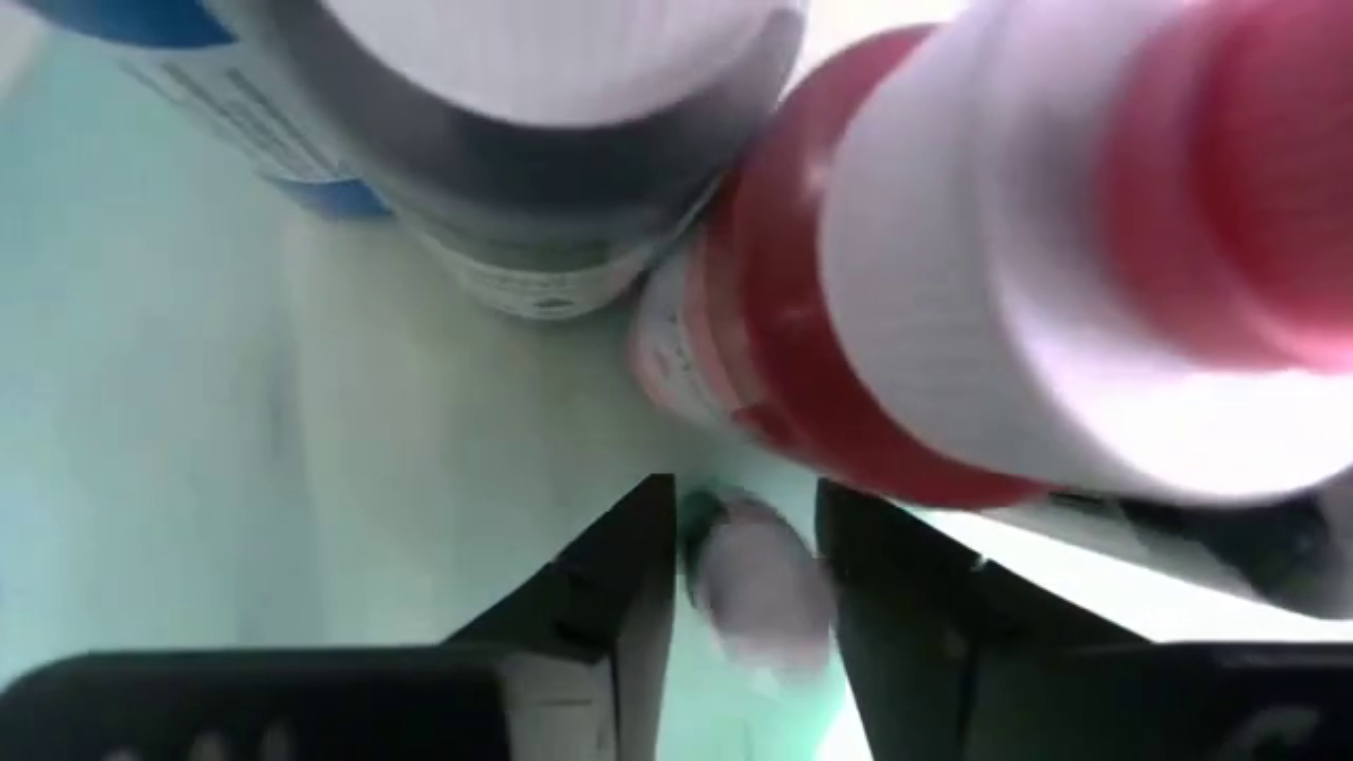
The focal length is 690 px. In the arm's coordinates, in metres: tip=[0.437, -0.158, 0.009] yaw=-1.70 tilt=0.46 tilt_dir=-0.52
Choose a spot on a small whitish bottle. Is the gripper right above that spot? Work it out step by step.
Small whitish bottle: pixel (760, 592)
Going straight down, the gripper lands at: (747, 498)
Error right in the image: about -0.002 m
Error up in the image: about -0.011 m
Image right, in the arm's axes = (cos(yaw), sin(yaw)) = (cos(-1.70), sin(-1.70)) = (-0.129, -0.992)
Image up, in the arm's axes = (-sin(yaw), cos(yaw)) = (0.992, -0.129)
Move = error right * image right + error up * image up = -0.002 * (-0.129, -0.992) + (-0.011) * (0.992, -0.129) = (-0.011, 0.003) m
Goal = tip + move = (0.437, -0.158) + (-0.011, 0.003) = (0.426, -0.155) m
Length of the move = sqrt((-0.011)^2 + 0.003^2) = 0.011 m
Lined up (within 0.02 m)? 0.011 < 0.02, so yes
